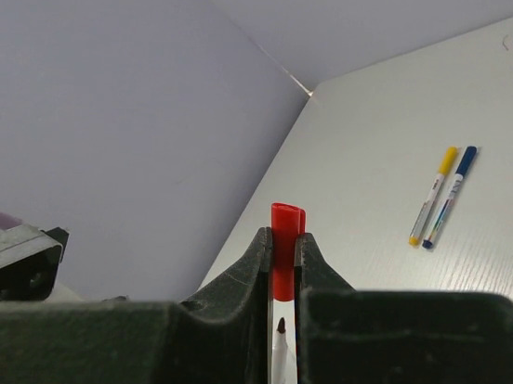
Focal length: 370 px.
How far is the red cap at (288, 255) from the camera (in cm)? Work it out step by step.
Real size ~ 3.8 cm
Endpoints: (288, 205), (288, 300)
Apparent size = 300 - 205 = 95 px
Depth = focal length * real size / apparent size = 370 * 3.8 / 95 = 14.8 cm
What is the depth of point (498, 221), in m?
0.378
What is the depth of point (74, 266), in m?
0.676
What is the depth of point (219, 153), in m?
0.838
